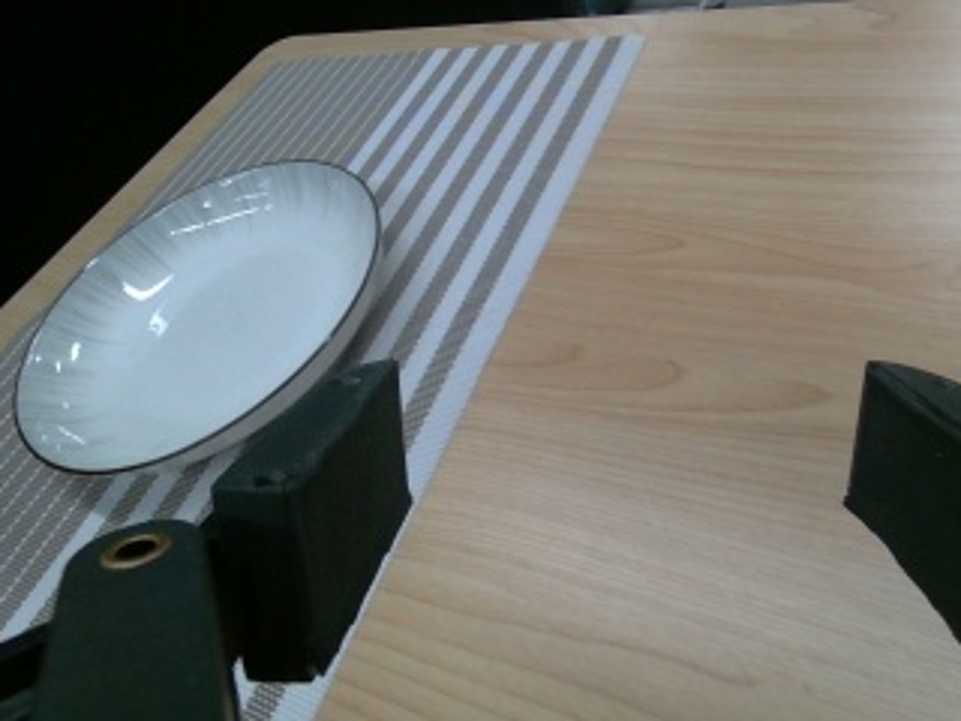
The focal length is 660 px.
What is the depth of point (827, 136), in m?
0.292
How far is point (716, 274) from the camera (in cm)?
26.2
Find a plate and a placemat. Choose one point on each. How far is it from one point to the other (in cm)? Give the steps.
Plate: at (202, 322), depth ≈ 33.0 cm
Placemat: at (463, 127), depth ≈ 37.2 cm
Difference across the image ≈ 17.0 cm
Depth difference = 37.2 - 33.0 = 4.2 cm
Distance = √(difference across the image² + depth difference²) = √(17.0² + 4.2²) = 17.5 cm
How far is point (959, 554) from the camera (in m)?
0.074
